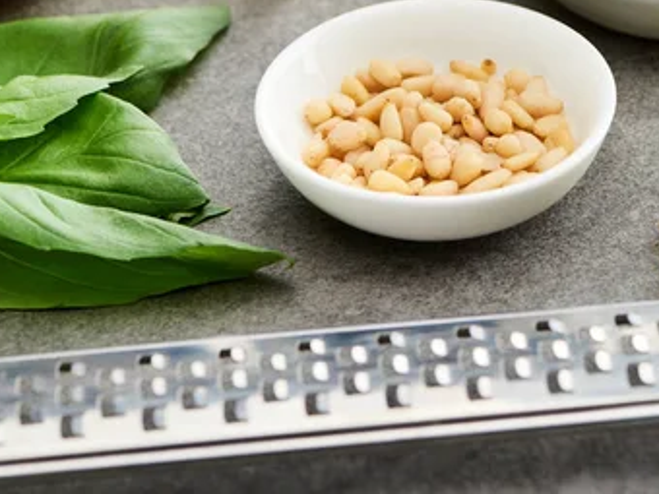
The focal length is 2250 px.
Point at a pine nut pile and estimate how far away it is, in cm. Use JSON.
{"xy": [437, 128], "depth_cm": 50.1}
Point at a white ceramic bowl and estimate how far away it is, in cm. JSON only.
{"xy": [435, 45], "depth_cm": 53.8}
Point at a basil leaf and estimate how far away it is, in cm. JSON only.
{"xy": [55, 248], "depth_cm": 47.2}
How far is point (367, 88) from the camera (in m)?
0.53
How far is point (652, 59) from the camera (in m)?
0.56
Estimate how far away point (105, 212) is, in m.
0.48
